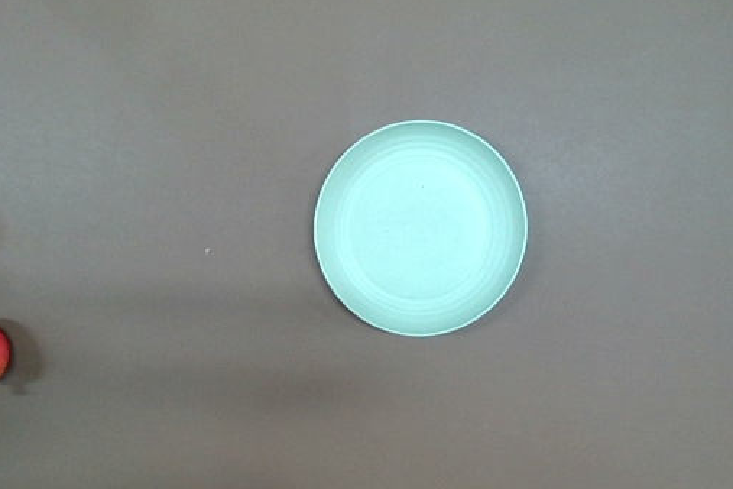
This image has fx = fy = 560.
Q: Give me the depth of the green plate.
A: 23.9 inches
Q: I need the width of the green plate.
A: 9.0 inches
